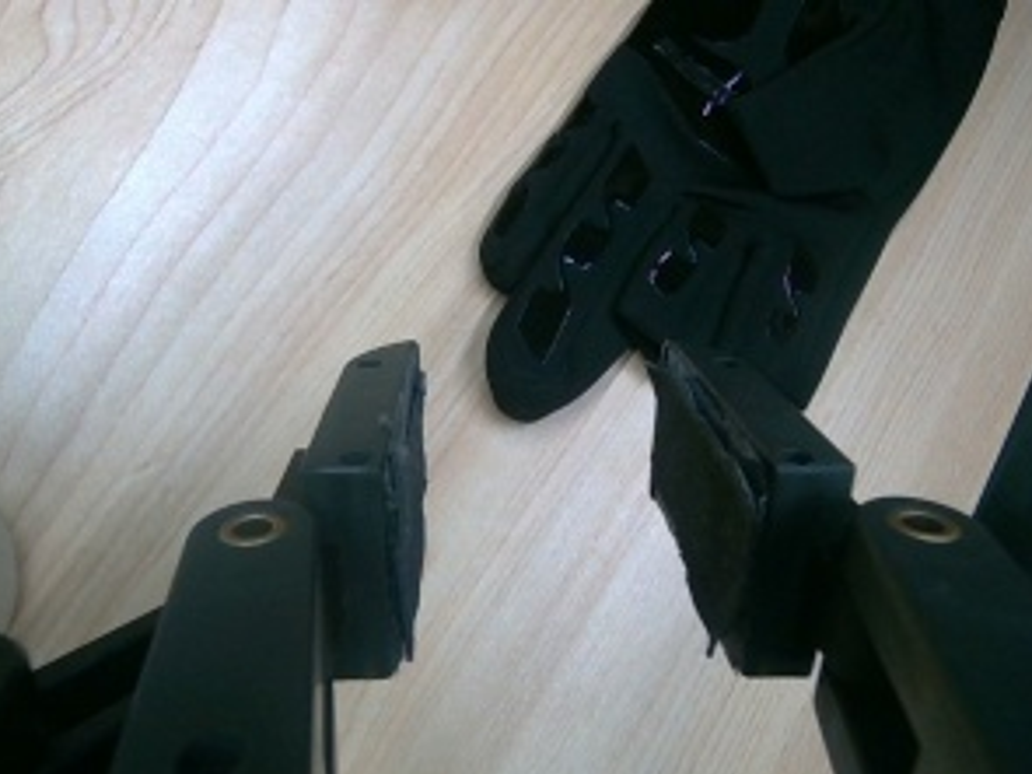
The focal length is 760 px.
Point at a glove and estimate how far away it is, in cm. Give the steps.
Pixel: (697, 215)
Opposite edges: (576, 110), (868, 269)
Size in pixels = √((868 − 576)² + (269 − 110)²) = 332 px
Physical size ≈ 9.6 cm
Distance = focal length × physical size ÷ size in pixels = 760 × 9.6 ÷ 332 = 22.0 cm
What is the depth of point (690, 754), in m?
0.187
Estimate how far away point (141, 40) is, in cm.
19.6
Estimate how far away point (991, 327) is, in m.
0.238
